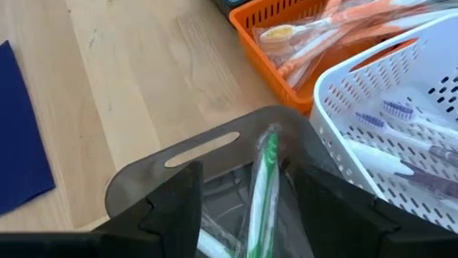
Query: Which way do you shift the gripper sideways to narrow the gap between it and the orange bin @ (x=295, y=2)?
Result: Right.
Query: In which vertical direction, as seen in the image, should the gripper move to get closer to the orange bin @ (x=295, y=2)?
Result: Up.
